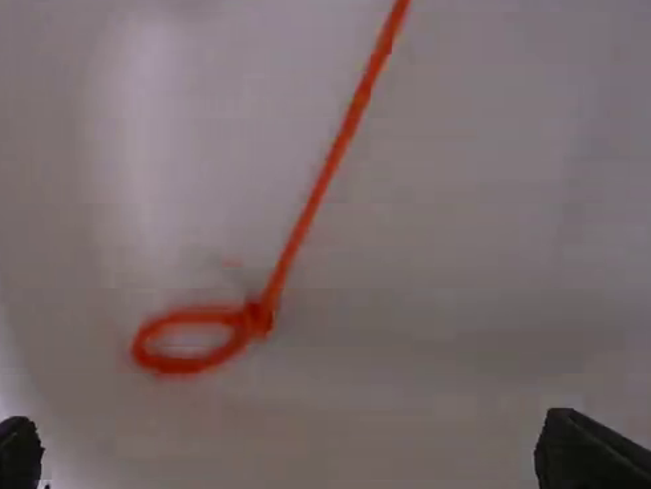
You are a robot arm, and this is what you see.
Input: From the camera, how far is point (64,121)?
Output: 12.8 centimeters
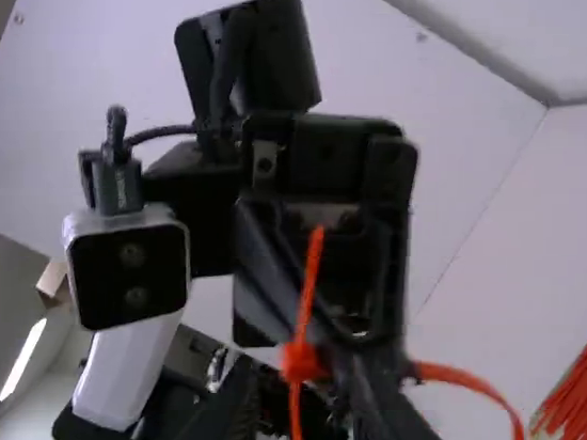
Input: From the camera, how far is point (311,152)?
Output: 16.1 centimeters
